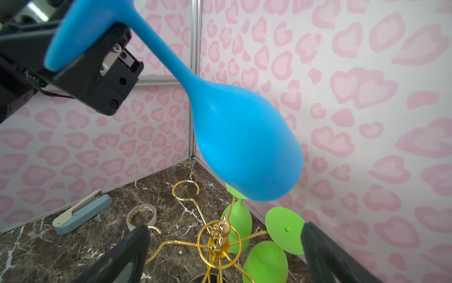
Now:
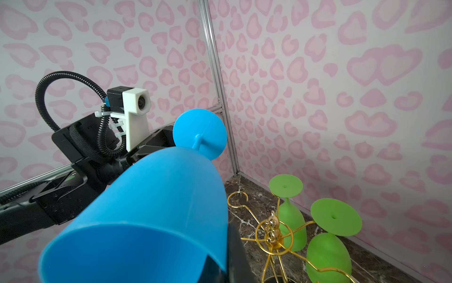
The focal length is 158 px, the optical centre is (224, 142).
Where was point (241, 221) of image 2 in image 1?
[185, 210]
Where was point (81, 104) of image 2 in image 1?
out of view
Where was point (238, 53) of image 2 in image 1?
[225, 23]
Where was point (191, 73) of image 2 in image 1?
[164, 24]
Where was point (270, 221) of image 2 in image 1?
[220, 226]
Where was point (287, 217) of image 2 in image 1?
[236, 219]
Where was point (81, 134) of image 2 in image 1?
moved
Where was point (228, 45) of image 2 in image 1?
[217, 9]
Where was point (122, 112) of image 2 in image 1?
out of view
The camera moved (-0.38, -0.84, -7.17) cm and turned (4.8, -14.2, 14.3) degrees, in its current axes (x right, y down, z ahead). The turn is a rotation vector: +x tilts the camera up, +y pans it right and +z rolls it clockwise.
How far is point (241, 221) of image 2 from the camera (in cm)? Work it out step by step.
Match in image 1: (185, 210)
Lens distortion: small, but non-square pixels can throw off triangulation
Depth by eye ≈ 67.2 cm
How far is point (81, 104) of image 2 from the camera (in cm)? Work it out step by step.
Match in image 1: out of view, so can't triangulate
Depth by eye ≈ 54.3 cm
